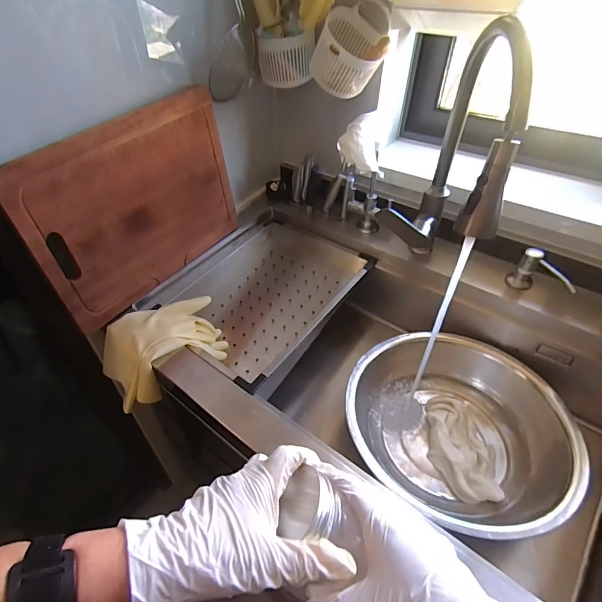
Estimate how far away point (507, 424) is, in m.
0.59
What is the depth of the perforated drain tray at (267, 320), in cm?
81.8
